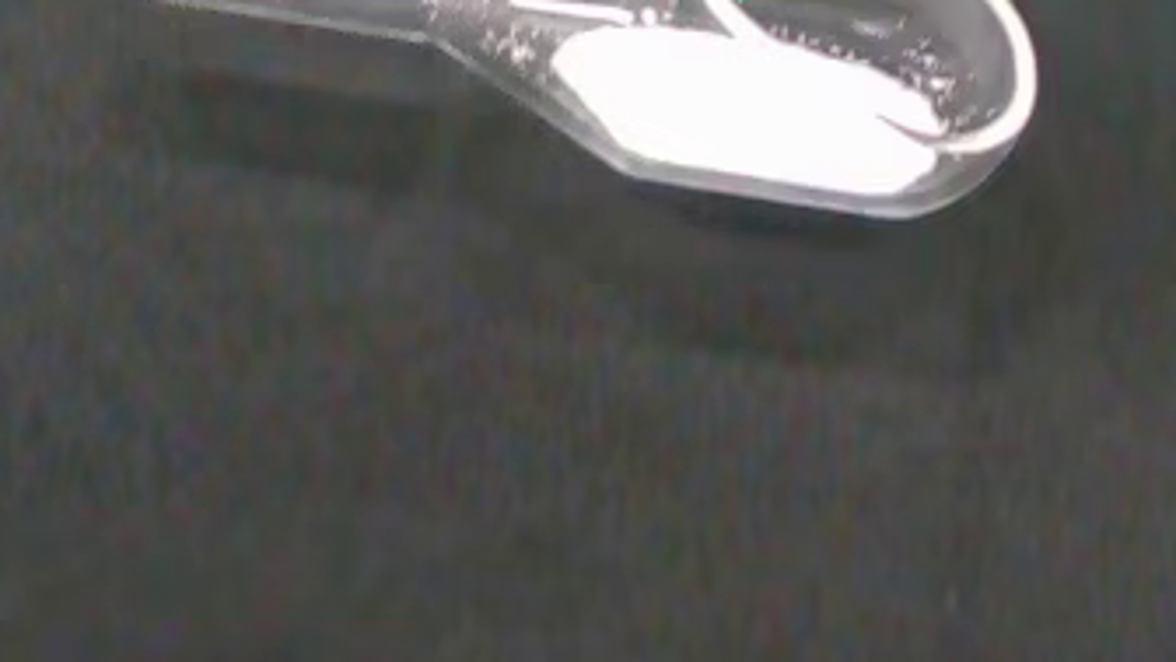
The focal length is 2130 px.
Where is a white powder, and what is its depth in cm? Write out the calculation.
Location: (733, 113)
Opposite edges: (562, 77), (914, 136)
Size in the image = sqrt((914 - 562)^2 + (136 - 77)^2) = 357 px
Physical size: about 4.4 cm
Depth = focal length * physical size / size in the image = 2130 * 4.4 / 357 = 26.3 cm
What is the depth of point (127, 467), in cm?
23.8
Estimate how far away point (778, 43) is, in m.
0.263
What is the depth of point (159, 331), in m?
0.247
